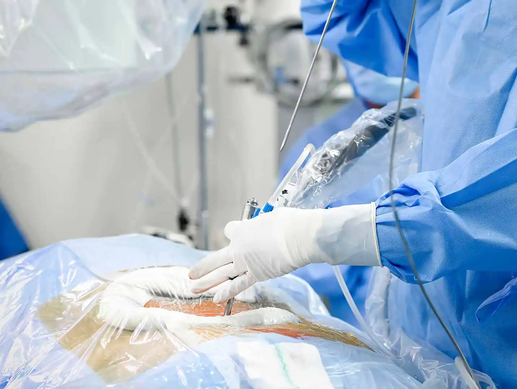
(1) The white latex glove is how far from the camera in m? No need to be exact.
Solution: Close to 0.98 m.
(2) gripper aperture needed for the white latex glove in m? No need to be exact.
Solution: 0.08 m or so.
